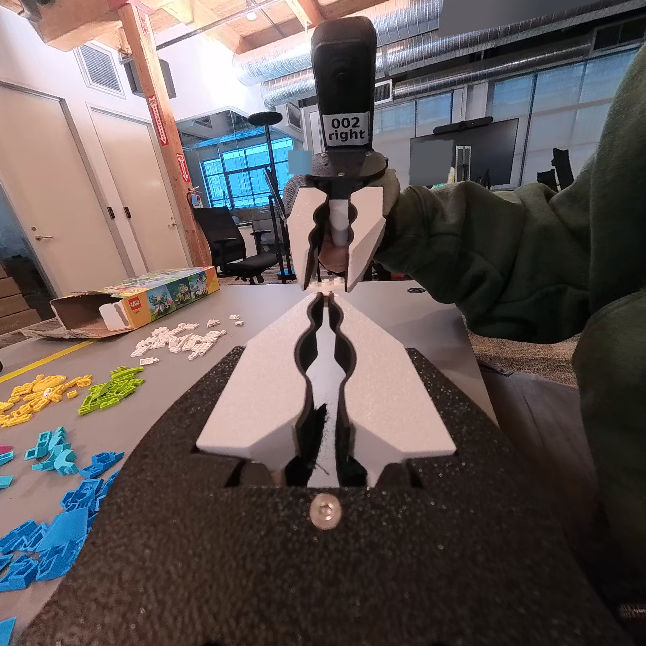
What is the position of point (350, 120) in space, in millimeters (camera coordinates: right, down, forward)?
(23, -168, 225)

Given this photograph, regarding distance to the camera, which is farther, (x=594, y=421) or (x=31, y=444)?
(x=31, y=444)

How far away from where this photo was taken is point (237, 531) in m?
0.05

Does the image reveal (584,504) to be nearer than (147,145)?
Yes

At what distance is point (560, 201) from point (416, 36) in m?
5.43

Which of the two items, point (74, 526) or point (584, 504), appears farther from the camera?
point (584, 504)

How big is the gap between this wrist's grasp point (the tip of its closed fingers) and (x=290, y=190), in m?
0.12

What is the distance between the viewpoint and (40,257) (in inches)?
118.78

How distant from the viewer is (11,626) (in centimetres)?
12.2

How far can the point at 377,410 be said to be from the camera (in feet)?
0.24

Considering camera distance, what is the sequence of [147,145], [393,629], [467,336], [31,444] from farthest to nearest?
1. [147,145]
2. [467,336]
3. [31,444]
4. [393,629]

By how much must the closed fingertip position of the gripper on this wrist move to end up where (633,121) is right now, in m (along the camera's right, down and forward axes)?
(0.193, -0.110, 0.017)

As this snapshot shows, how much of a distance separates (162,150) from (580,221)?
4041 millimetres

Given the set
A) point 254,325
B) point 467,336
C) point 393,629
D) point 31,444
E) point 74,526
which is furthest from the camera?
point 254,325

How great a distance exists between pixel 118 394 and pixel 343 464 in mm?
261

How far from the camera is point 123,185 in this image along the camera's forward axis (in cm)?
391.4

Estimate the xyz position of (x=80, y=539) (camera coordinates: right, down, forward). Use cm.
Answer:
(-13.9, 12.4, 15.6)

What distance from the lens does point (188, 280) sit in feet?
2.00

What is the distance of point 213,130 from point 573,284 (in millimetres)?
6250

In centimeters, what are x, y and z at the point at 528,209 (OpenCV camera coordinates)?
(19.8, -10.9, 26.1)

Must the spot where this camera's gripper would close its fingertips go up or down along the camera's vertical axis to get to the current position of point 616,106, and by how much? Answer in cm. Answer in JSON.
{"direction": "up", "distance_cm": 13.1}

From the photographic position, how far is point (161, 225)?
4.54 meters

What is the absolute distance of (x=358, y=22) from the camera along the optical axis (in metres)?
0.18

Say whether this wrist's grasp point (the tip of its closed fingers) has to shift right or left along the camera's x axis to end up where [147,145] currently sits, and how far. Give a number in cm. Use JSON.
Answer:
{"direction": "left", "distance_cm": 274.8}

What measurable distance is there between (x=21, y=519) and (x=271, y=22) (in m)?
6.00

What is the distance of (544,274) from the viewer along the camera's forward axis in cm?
25.8

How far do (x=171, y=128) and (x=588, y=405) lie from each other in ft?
13.58
